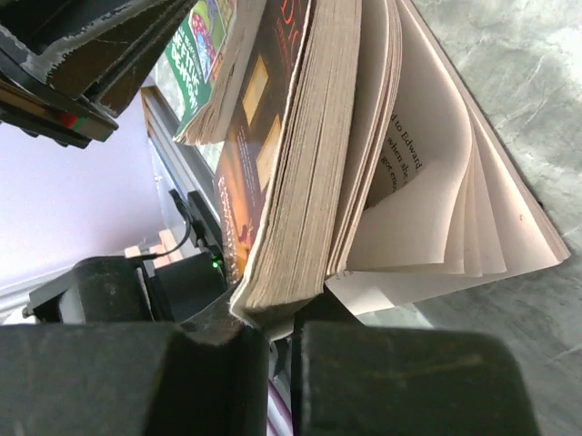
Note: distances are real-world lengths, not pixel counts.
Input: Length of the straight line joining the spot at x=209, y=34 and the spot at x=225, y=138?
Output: 2.3 in
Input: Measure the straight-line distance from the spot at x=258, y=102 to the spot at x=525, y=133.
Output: 4.3 in
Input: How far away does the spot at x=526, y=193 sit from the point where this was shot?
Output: 3.5 in
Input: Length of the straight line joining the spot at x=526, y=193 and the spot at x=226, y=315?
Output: 3.1 in
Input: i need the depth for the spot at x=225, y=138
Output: 8.3 in
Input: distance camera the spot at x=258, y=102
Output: 6.3 in
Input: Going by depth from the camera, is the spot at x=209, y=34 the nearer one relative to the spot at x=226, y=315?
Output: No
